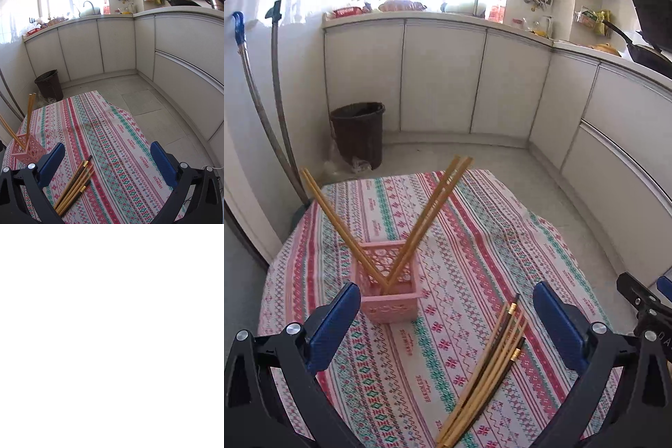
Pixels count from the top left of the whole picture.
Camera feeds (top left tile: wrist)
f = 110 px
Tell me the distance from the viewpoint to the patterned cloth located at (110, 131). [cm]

Around 35.1 cm.

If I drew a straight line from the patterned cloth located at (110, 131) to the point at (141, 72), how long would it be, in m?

I'd say 0.990 m.

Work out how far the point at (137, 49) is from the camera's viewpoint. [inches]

It's roughly 40.2 in from the lens.

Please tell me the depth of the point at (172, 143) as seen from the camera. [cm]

It's roughly 55.7 cm from the lens.

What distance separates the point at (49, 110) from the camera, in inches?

That's 17.9 in.

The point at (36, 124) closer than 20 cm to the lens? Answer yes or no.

no

